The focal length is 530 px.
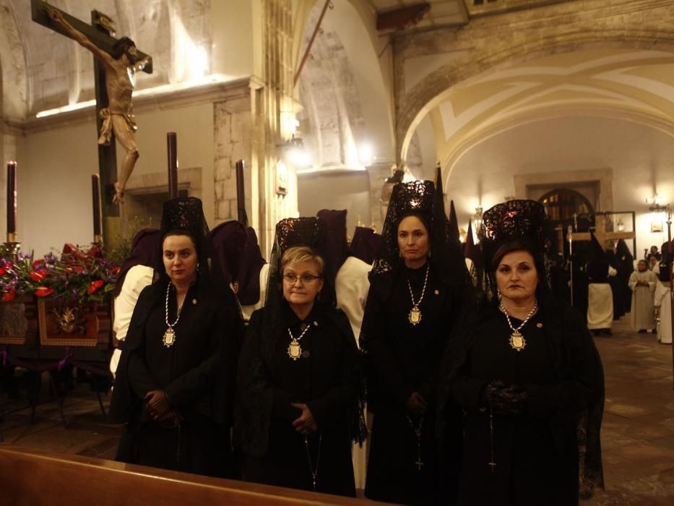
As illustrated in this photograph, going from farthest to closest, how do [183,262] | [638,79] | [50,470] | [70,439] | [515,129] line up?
[515,129] → [638,79] → [70,439] → [183,262] → [50,470]

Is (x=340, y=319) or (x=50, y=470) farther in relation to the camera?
(x=340, y=319)

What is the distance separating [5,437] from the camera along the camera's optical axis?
3.90 metres

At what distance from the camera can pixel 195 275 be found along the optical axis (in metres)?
2.46

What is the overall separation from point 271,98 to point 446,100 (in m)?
8.81

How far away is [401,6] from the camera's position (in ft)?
35.9

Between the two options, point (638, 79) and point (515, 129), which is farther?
point (515, 129)

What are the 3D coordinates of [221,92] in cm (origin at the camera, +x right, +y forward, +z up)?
(-154, 698, 213)

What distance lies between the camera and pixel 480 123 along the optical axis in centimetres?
1608

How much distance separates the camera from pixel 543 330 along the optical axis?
2010mm

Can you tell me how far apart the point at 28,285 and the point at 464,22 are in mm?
10522

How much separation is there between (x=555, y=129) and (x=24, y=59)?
1474 cm

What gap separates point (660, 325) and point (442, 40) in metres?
7.35

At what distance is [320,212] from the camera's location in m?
3.08

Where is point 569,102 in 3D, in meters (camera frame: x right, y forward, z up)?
(6.94, 15.77, 4.49)

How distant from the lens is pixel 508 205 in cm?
214

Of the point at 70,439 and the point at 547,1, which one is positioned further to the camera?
the point at 547,1

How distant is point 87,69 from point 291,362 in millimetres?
8743

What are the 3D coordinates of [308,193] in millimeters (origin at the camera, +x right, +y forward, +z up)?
(-709, 12884, 1459)

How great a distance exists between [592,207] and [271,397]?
55.5 ft

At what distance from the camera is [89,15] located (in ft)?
28.5

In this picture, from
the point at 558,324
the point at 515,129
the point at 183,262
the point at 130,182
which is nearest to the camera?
the point at 558,324

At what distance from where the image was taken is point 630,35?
1031 centimetres
